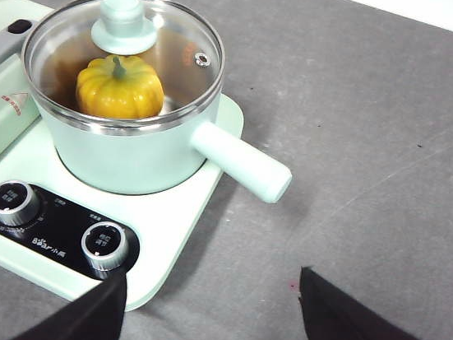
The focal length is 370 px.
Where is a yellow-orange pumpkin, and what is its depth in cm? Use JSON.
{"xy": [119, 87], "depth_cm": 33.1}
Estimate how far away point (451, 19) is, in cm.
61.1
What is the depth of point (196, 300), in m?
0.34
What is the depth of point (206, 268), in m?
0.36
